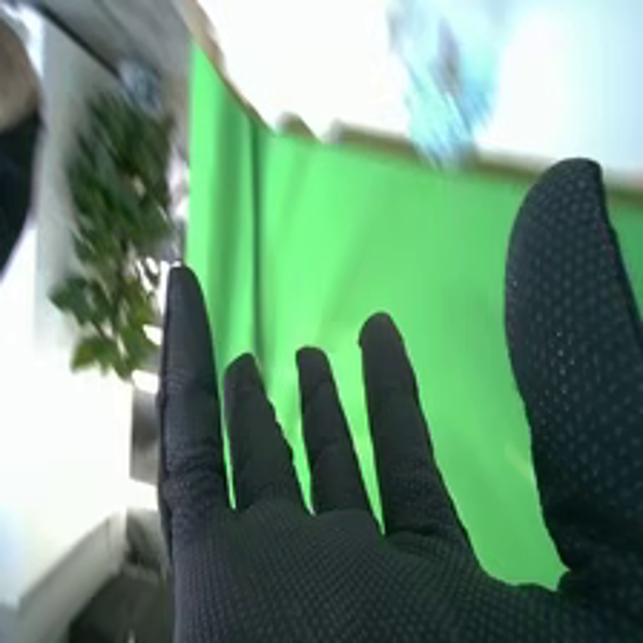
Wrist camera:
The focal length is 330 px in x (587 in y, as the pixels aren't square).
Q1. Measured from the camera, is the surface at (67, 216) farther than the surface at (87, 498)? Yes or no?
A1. No

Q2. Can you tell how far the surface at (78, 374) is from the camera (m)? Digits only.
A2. 2.47

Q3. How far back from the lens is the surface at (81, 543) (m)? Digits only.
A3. 2.62

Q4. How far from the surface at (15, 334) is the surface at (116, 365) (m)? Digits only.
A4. 0.57

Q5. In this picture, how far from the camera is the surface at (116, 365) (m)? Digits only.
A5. 2.43

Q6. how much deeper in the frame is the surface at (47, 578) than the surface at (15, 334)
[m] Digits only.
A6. 0.30

